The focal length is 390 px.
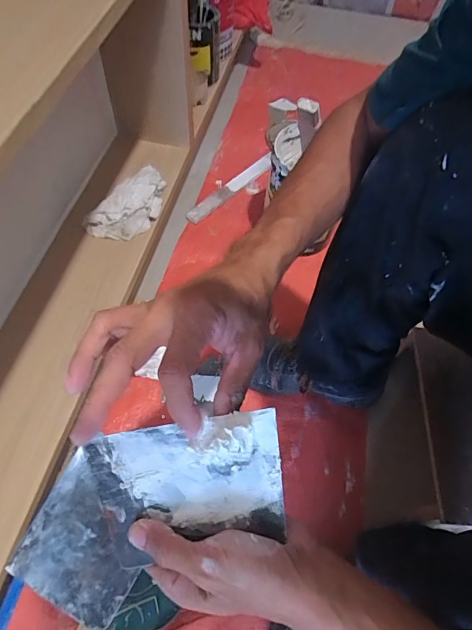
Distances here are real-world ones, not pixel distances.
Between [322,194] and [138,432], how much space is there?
256 mm

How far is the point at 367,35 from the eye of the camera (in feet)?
4.803

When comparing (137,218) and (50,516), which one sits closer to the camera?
(50,516)

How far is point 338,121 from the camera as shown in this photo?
0.398 m

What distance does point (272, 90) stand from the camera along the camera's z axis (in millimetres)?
1248

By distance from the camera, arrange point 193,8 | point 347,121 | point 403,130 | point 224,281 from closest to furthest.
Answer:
point 224,281, point 403,130, point 347,121, point 193,8

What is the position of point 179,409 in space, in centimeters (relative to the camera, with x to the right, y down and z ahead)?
(-3.5, 5.9, 23.6)

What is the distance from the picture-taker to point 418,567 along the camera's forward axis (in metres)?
0.320

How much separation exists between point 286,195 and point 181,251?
51.5 cm

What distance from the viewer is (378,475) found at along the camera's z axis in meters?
0.614

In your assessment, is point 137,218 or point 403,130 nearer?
point 403,130

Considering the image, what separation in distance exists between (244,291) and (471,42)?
0.701ft

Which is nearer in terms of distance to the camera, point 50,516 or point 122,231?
point 50,516

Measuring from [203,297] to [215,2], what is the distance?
99.3 cm

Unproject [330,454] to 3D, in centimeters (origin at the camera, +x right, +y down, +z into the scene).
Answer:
(15.8, 23.6, 64.1)

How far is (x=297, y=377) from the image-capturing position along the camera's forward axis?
633 mm

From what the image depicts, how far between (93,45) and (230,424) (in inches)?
16.31

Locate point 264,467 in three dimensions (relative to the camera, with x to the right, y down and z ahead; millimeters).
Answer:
(19, 100, 247)

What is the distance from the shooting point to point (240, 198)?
0.969 meters

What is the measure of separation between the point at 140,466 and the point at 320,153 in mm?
321

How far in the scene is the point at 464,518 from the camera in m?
0.487

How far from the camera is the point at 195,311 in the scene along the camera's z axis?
24.6 centimetres

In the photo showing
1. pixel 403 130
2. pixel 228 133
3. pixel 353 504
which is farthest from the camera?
pixel 228 133
